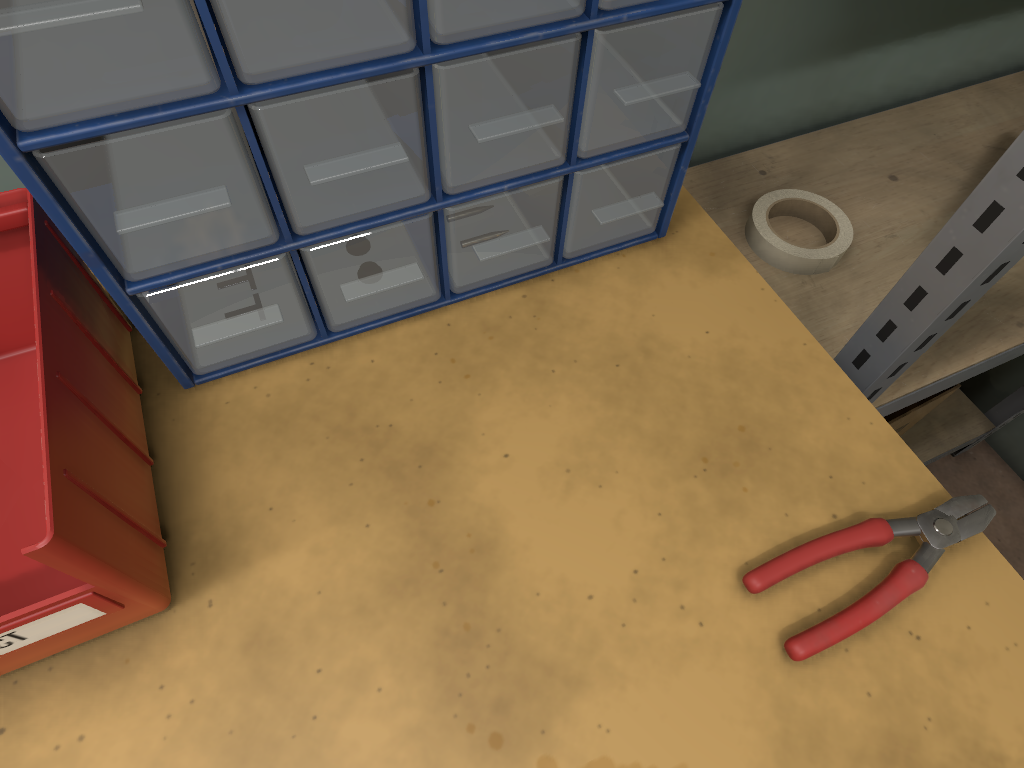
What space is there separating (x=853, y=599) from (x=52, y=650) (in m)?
0.459

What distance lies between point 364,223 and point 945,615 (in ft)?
1.401

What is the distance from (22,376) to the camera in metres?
0.436

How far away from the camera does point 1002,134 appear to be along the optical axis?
842 mm

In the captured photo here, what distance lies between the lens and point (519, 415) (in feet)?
1.432

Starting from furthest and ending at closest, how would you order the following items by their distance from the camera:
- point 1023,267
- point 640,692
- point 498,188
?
point 1023,267
point 498,188
point 640,692

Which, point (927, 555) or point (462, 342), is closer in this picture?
point (927, 555)

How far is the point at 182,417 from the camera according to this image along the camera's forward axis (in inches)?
16.82

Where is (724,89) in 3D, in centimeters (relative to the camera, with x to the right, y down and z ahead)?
(24.5, -34.0, 71.5)

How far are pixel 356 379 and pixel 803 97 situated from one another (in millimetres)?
688

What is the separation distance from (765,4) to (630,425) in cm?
50.4

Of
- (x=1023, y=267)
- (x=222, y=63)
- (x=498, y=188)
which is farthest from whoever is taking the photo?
(x=1023, y=267)

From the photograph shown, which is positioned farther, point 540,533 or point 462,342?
point 462,342

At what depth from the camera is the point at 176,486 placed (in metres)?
0.400

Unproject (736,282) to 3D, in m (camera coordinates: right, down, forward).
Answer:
(0.185, -0.084, 0.510)

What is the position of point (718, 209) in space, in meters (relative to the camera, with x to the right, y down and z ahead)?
(0.248, -0.209, 0.744)

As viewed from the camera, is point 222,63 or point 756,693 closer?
point 222,63

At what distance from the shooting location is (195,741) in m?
0.325

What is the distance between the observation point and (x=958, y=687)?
13.83 inches

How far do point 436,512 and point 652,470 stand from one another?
0.146m

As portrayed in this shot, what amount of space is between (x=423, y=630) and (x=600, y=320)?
25.9cm

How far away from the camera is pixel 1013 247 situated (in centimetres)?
37.8

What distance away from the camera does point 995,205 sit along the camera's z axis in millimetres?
370
